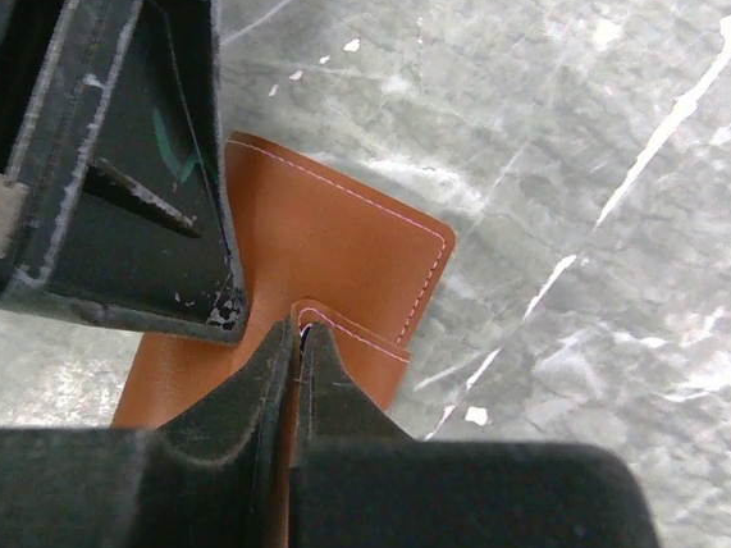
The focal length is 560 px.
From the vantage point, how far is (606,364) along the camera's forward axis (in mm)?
185

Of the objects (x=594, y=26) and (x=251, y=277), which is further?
(x=594, y=26)

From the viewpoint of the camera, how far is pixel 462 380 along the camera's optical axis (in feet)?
0.574

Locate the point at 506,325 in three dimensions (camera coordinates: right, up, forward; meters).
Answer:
(0.043, -0.016, 0.177)

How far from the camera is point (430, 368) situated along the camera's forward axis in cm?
17.3

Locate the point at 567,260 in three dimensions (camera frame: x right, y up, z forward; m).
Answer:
(0.063, 0.004, 0.180)

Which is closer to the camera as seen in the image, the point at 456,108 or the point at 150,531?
the point at 150,531

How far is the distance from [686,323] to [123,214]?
0.178 meters

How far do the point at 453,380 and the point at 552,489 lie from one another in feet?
0.475

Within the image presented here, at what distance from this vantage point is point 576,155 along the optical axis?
17.9 centimetres

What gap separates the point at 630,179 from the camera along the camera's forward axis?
183mm

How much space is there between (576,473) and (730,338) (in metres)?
0.194

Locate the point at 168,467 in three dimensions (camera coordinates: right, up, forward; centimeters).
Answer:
(-1.3, -1.3, 3.6)

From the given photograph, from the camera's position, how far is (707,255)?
0.190m

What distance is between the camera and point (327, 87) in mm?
162

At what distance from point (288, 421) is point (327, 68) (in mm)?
113

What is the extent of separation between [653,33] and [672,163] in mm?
42

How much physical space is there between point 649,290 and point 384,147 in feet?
0.321

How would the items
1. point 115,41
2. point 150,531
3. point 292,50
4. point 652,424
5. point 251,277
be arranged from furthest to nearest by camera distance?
point 652,424 → point 292,50 → point 251,277 → point 115,41 → point 150,531

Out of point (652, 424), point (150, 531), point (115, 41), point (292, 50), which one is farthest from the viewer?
point (652, 424)

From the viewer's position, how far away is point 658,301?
18.7 centimetres

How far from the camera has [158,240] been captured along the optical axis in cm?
9.8

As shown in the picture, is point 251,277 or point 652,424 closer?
point 251,277
